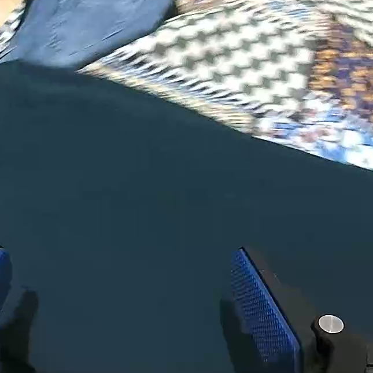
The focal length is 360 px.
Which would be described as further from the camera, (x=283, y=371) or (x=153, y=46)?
(x=153, y=46)

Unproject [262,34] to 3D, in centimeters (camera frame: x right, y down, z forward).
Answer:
(8.1, -14.9, 33.2)

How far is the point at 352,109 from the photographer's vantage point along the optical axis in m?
0.332

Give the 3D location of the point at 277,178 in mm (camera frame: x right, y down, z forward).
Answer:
(54, -4, 207)

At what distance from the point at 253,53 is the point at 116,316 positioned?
277 millimetres

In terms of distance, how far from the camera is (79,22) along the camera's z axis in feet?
1.324

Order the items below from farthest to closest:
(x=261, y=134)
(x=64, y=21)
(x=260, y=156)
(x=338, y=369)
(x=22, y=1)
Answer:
(x=22, y=1)
(x=64, y=21)
(x=261, y=134)
(x=260, y=156)
(x=338, y=369)

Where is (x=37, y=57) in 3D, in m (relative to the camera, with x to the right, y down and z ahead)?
(-0.175, -0.156, 0.383)

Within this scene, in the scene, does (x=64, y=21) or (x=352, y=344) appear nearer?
(x=352, y=344)

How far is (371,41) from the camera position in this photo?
1.273 ft

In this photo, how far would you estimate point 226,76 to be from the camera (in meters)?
0.326

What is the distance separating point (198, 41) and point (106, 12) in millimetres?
169

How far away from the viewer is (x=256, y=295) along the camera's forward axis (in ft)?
0.320

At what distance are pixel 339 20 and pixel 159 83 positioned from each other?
9.40 inches

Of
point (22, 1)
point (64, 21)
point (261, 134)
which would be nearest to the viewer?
point (261, 134)

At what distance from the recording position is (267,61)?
330mm

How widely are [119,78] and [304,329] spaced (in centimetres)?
27.3

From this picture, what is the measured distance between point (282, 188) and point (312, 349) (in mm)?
137

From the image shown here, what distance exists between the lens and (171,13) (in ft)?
1.259

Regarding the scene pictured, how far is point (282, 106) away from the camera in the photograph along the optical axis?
31.8 cm

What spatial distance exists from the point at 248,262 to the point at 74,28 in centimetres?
39.7

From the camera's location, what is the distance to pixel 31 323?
13.7 centimetres

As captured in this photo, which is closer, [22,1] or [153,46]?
[153,46]
